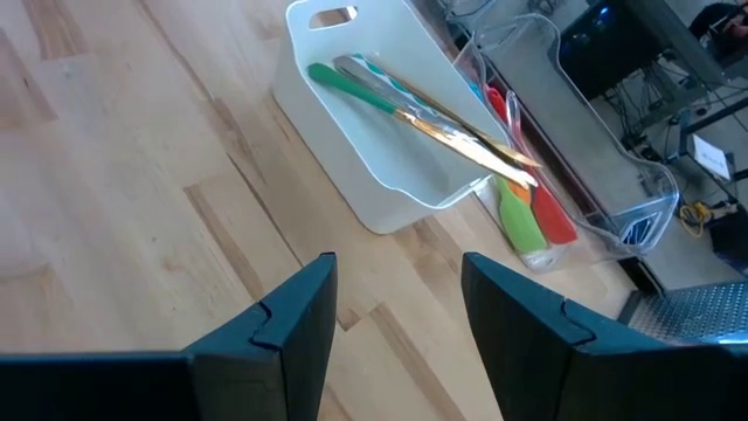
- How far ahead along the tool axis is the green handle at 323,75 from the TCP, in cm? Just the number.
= 29
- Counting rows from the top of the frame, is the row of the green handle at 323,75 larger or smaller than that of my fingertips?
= Smaller.
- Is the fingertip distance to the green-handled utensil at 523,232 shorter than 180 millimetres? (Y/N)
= N.
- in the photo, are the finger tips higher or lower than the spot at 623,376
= Higher.
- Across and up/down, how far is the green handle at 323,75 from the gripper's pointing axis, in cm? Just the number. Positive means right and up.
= -6, 5
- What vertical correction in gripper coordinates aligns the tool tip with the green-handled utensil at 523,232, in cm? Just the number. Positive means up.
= -11
